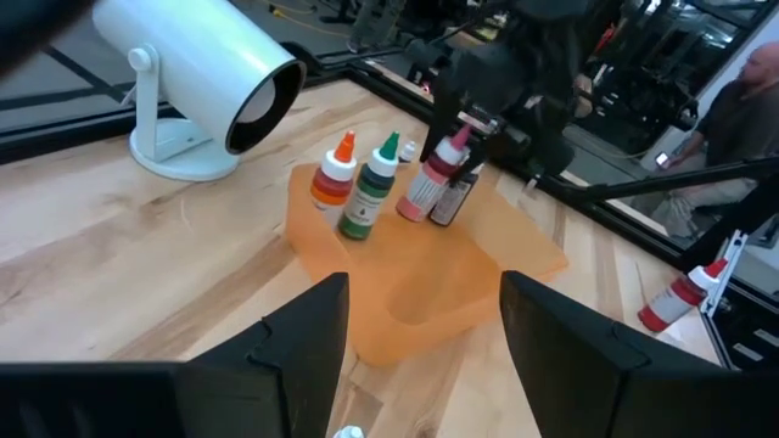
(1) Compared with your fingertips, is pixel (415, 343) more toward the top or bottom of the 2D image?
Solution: bottom
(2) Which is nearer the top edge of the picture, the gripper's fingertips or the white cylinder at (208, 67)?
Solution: the white cylinder at (208, 67)
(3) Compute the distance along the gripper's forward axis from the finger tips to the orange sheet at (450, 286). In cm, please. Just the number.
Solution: 28
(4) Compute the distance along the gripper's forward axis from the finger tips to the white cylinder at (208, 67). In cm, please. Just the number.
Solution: 24
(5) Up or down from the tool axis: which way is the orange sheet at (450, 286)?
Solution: down
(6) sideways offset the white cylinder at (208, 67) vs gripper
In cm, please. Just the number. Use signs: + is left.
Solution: 16
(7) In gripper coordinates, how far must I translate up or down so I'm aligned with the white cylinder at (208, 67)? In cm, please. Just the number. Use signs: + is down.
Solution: -7
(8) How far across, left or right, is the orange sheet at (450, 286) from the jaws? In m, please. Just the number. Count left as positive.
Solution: -0.05
